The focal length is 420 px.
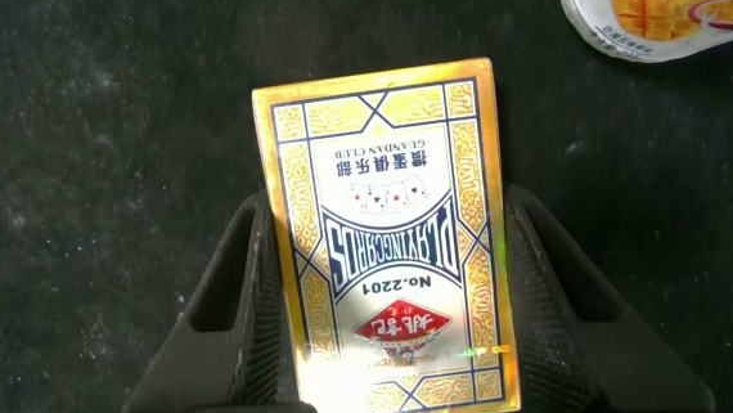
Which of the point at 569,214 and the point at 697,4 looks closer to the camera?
the point at 697,4

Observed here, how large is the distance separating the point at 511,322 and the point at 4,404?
0.161 metres

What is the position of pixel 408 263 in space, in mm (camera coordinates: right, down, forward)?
(11, 16, 115)

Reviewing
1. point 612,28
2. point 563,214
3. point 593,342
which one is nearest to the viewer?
point 593,342

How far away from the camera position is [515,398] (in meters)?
0.122

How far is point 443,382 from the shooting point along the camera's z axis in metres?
0.120

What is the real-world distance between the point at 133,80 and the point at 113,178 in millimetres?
30

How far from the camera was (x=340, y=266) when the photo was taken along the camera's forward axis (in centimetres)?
11.4

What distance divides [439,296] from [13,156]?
133mm

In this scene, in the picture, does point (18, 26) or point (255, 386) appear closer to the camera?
point (255, 386)

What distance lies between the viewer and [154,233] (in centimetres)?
12.4

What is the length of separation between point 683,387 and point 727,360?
9.1 centimetres

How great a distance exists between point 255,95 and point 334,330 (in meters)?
0.068

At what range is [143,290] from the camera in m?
0.126

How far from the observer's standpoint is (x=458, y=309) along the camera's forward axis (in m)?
0.117

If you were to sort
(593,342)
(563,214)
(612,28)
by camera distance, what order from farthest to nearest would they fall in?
(563,214) > (612,28) > (593,342)

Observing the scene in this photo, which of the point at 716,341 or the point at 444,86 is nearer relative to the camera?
the point at 444,86

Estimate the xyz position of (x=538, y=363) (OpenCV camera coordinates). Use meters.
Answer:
(0.040, 0.037, 0.097)

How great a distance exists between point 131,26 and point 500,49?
0.107 metres

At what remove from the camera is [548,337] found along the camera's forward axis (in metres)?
0.091

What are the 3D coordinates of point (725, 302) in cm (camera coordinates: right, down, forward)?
(11.2, 3.0, 13.2)

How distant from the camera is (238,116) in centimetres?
12.1

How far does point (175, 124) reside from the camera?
0.397ft
